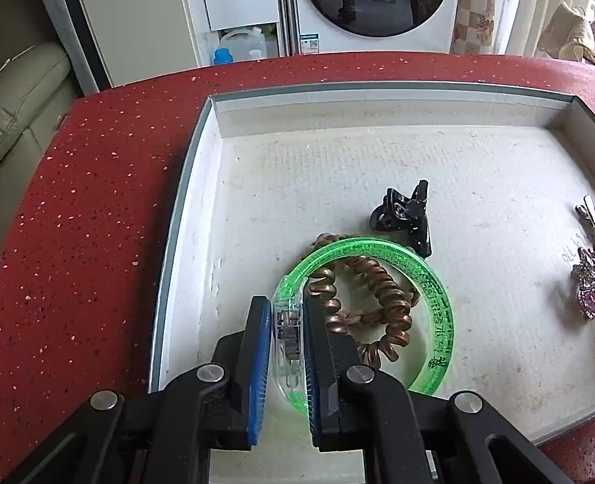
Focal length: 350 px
### The spot at pixel [226, 406] is it farther from camera than the spot at pixel [359, 54]?
nope

### From the camera, how far is the spot at pixel [515, 290]? (Unit: mm) A rough figure will do. Don't use digits.
one hundred forty-nine millimetres

### what's the gap in depth from the spot at pixel [106, 260] to the spot at pixel [299, 21]
(Unit: mm) A rough figure will do. Don't use digits.
seven hundred fifty-nine millimetres

### Is the spot at pixel [62, 199] or is the spot at pixel [306, 474] the farther one from the camera?
the spot at pixel [62, 199]

### how far between the spot at pixel [62, 199] and the spot at pixel [226, 406]
(Unit: mm) A rough figure will do. Don't use digits.
two hundred twenty-two millimetres

